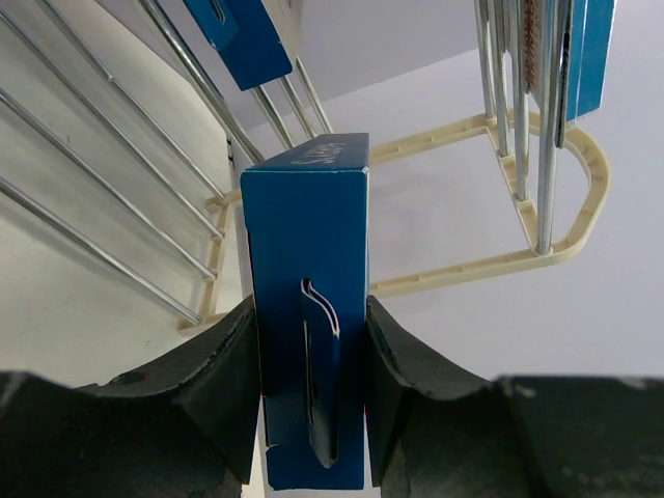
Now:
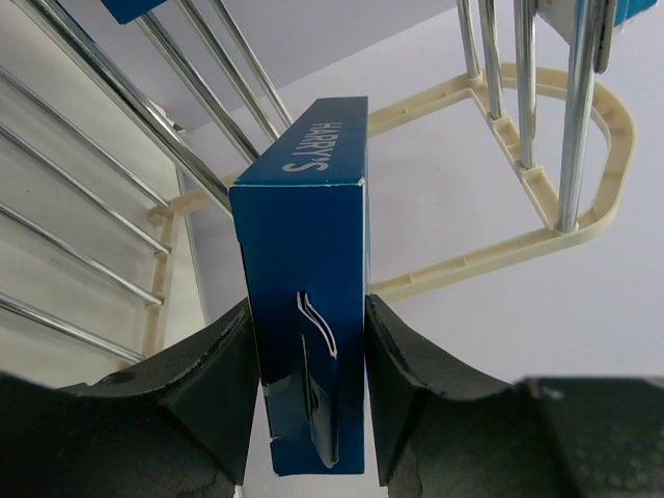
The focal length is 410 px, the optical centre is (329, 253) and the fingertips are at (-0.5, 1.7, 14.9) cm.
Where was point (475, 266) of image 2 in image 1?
[471, 273]
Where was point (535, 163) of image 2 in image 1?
[528, 197]
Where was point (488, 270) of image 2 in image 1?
[479, 277]
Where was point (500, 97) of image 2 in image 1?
[507, 138]
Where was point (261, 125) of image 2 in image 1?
[306, 131]
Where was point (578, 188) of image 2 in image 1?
[550, 220]
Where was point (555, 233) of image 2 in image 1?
[534, 255]
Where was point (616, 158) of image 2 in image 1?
[593, 199]
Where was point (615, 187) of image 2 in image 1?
[586, 222]
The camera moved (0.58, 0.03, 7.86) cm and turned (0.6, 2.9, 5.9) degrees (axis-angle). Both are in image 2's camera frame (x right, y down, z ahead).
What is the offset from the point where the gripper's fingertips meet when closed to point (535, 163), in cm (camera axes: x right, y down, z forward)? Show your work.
Match in image 1: (528, 197)
Lens distortion: small
Corrected for the turn = (528, 197) rotated by (-0.6, -2.9, -5.9) degrees = (496, 184)
Parallax in x = 496 - 535 = -39 px
Pixels from centre = 496 - 329 = 167 px
Depth = (focal length * move right - pixels from centre * move ahead) / parallax = (410 * 0.58 - 167 * 7.86) / (-39) = (237.8 - 1312.62) / (-39) = -1074.82 / (-39) = 27.6 cm
Right of the camera ~ 14.0 cm
Down from the camera ~ -6.1 cm
From the fingertips = (right, down, depth) - fingertips = (14.0, -6.1, 27.6) - (-0.5, 1.7, 14.9) = (14.5, -7.8, 12.7) cm
Between the fingers? no
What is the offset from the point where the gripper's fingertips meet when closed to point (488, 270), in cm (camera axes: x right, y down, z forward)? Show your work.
Match in image 1: (479, 277)
Lens distortion: small
Corrected for the turn = (479, 277) rotated by (-0.6, -2.9, -5.9) degrees = (458, 267)
Parallax in x = 458 - 488 = -30 px
Pixels from centre = 458 - 329 = 129 px
Depth = (focal length * move right - pixels from centre * move ahead) / parallax = (410 * 0.58 - 129 * 7.86) / (-30) = (237.8 - 1013.94) / (-30) = -776.14 / (-30) = 25.9 cm
Right of the camera = (x - centre x) * depth / focal length = (488 - 329) * 25.9 / 410 = 10.0 cm
Down from the camera = (y - centre y) * depth / focal length = (270 - 253) * 25.9 / 410 = 1.1 cm
From the fingertips = (right, down, depth) - fingertips = (10.0, 1.1, 25.9) - (-0.5, 1.7, 14.9) = (10.5, -0.6, 11.0) cm
Between the fingers? no
